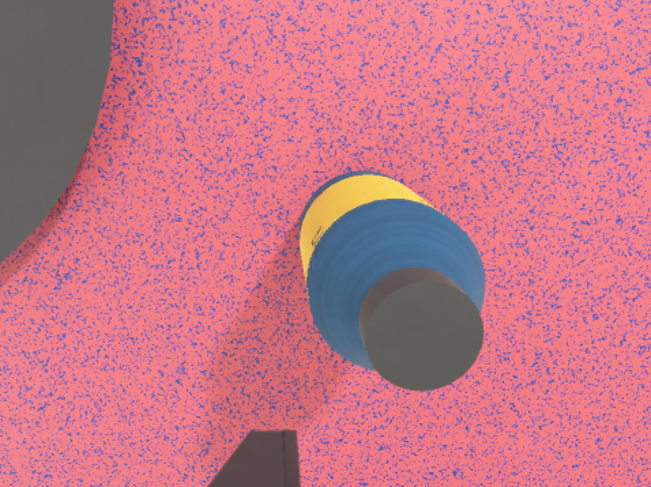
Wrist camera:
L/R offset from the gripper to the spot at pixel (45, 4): left by 12 cm
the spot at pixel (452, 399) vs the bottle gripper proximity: the bottle
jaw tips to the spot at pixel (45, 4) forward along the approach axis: 16 cm
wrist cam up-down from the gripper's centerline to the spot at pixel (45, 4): up by 9 cm
